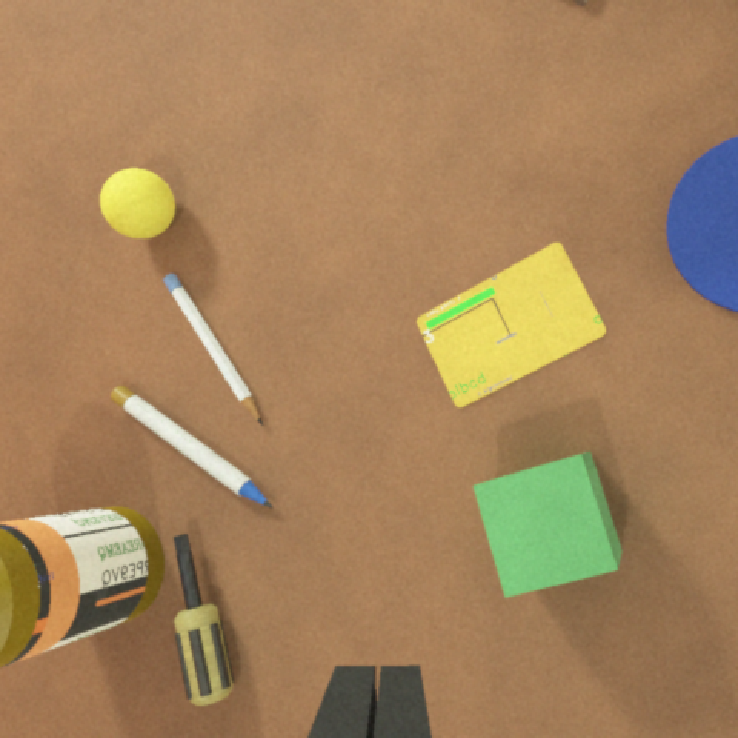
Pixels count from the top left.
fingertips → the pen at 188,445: 30.6 cm
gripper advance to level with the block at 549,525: 16.6 cm
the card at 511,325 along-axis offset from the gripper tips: 25.2 cm
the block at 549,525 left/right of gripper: Right
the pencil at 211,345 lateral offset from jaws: Left by 11.8 cm
